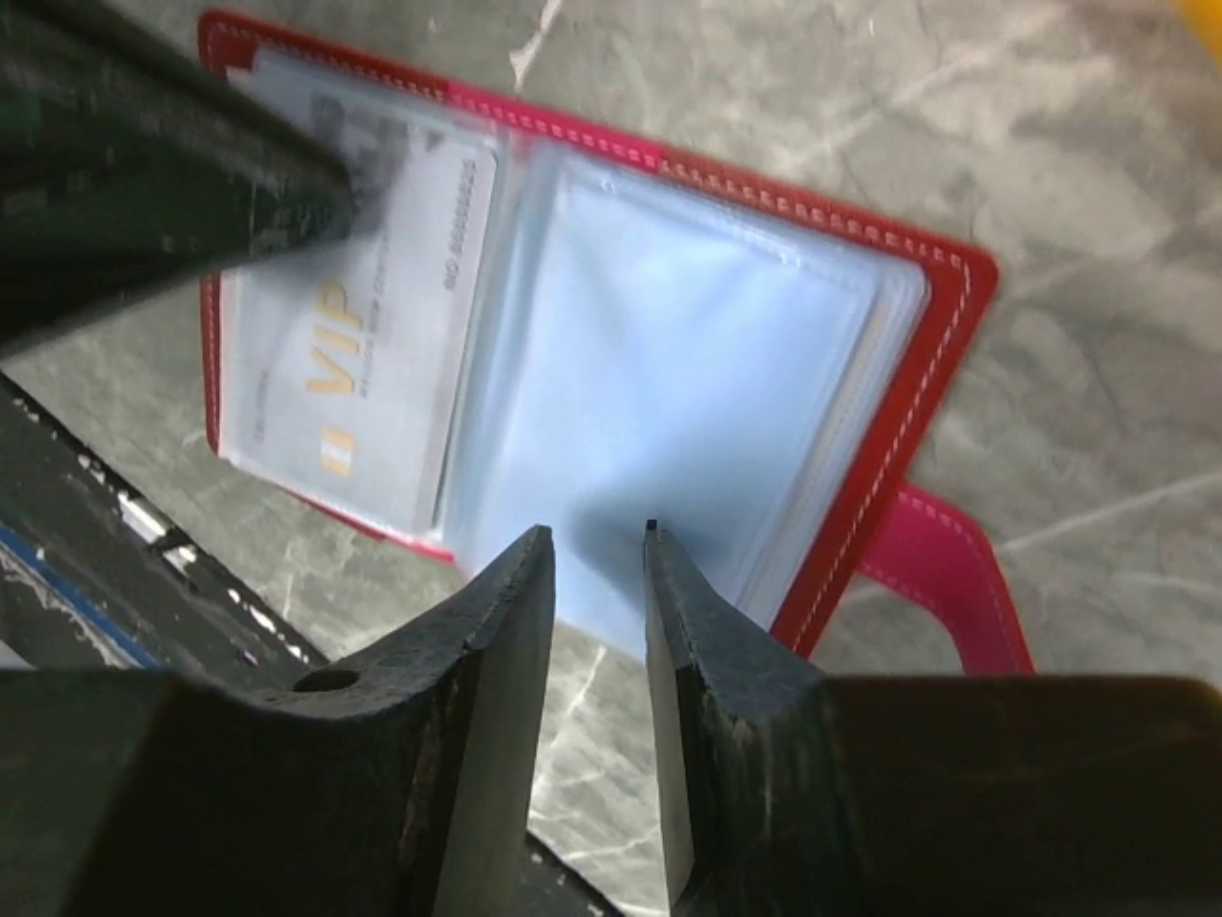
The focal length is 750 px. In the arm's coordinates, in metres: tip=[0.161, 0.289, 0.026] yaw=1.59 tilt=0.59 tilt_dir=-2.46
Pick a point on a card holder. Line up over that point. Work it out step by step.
Card holder: pixel (587, 329)
Where the gripper would land: (606, 538)
Error right in the picture ≈ -0.003 m
Error up in the picture ≈ 0.043 m
Picture right, in the arm's axes = (cos(yaw), sin(yaw)) = (cos(1.59), sin(1.59)) = (-0.019, 1.000)
Picture up, in the arm's axes = (-sin(yaw), cos(yaw)) = (-1.000, -0.019)
Move = error right * picture right + error up * picture up = -0.003 * (-0.019, 1.000) + 0.043 * (-1.000, -0.019) = (-0.043, -0.004) m
Goal = tip + move = (0.161, 0.289) + (-0.043, -0.004) = (0.118, 0.285) m
Distance to move = sqrt((-0.043)^2 + (-0.004)^2) = 0.043 m
Lined up before moving (within 0.02 m)? 0.043 >= 0.02, so no
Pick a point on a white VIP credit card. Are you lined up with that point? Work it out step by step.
White VIP credit card: pixel (346, 335)
Where the gripper would land: (606, 538)
Error right in the picture ≈ -0.060 m
Error up in the picture ≈ 0.036 m
Picture right, in the arm's axes = (cos(yaw), sin(yaw)) = (cos(1.59), sin(1.59)) = (-0.019, 1.000)
Picture up, in the arm's axes = (-sin(yaw), cos(yaw)) = (-1.000, -0.019)
Move = error right * picture right + error up * picture up = -0.060 * (-0.019, 1.000) + 0.036 * (-1.000, -0.019) = (-0.035, -0.061) m
Goal = tip + move = (0.161, 0.289) + (-0.035, -0.061) = (0.126, 0.228) m
Distance to move = sqrt((-0.035)^2 + (-0.061)^2) = 0.070 m
Lined up (within 0.02 m)? 0.070 >= 0.02, so no
